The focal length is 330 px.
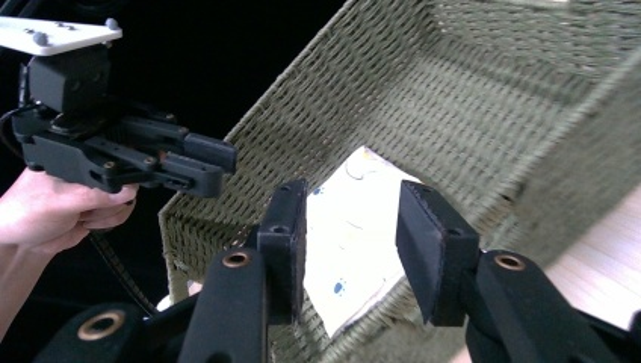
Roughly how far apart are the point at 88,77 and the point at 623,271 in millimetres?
376

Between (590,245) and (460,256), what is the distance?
215 mm

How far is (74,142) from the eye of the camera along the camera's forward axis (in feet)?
0.681

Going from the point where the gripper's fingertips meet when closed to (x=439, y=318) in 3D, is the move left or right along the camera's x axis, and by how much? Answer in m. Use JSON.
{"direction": "right", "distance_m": 0.019}

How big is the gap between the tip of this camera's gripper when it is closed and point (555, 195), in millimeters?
136

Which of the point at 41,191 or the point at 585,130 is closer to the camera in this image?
the point at 585,130

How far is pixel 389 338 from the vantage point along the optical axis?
17.4cm

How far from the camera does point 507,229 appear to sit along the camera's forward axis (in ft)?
0.569

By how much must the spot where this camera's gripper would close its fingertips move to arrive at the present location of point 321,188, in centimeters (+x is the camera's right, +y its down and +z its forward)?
(-0.7, 0.1, 26.2)

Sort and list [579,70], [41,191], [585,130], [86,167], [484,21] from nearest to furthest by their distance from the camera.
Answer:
1. [585,130]
2. [86,167]
3. [41,191]
4. [579,70]
5. [484,21]

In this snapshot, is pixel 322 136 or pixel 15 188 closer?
pixel 15 188

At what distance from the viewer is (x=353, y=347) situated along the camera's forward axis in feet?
0.535

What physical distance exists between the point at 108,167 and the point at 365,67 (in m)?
0.282

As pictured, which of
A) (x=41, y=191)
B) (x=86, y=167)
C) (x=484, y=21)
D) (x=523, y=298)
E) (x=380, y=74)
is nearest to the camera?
(x=523, y=298)

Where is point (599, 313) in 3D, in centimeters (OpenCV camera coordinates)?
(17.4, 8.2, 20.3)

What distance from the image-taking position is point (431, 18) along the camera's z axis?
0.376m

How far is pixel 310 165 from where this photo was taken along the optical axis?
0.413 m

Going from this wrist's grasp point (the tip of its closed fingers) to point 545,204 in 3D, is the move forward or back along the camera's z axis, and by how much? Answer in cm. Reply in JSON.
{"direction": "forward", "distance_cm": 6.6}

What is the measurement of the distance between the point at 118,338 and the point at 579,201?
237 mm

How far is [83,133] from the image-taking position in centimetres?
21.8

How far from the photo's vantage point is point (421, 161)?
0.331m

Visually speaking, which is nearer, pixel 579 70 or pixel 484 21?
pixel 579 70

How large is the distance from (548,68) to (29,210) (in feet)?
1.431

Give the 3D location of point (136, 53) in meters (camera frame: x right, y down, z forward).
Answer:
(-0.441, -0.308, 0.786)

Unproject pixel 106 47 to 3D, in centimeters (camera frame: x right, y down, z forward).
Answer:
(-15.5, -9.7, 23.7)

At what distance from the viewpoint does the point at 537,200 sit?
17.1cm

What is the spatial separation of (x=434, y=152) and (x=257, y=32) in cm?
70.1
